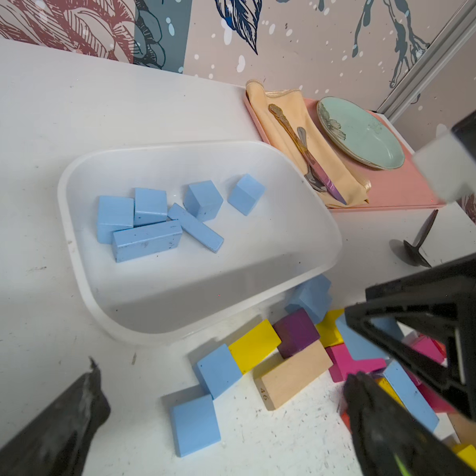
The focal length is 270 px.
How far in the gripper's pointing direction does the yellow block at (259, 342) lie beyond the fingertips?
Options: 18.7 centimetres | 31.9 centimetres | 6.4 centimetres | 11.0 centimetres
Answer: 11.0 centimetres
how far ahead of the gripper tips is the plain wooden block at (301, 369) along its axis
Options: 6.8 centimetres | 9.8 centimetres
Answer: 9.8 centimetres
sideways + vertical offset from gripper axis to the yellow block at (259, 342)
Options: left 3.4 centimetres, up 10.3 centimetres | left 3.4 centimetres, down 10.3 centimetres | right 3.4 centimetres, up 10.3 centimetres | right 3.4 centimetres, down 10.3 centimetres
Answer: right 3.4 centimetres, down 10.3 centimetres
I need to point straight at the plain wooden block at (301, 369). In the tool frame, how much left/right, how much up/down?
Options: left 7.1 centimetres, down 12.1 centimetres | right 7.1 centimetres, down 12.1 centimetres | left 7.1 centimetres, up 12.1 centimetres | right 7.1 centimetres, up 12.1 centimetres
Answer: right 7.1 centimetres, down 12.1 centimetres
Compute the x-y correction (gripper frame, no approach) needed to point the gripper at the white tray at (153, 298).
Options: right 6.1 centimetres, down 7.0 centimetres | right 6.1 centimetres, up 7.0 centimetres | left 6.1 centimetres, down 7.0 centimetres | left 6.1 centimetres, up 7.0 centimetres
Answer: left 6.1 centimetres, down 7.0 centimetres
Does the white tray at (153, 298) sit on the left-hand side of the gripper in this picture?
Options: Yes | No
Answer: Yes
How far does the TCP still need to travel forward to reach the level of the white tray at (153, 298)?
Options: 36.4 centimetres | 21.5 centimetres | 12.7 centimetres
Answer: 12.7 centimetres
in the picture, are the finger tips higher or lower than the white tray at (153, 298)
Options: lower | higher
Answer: lower
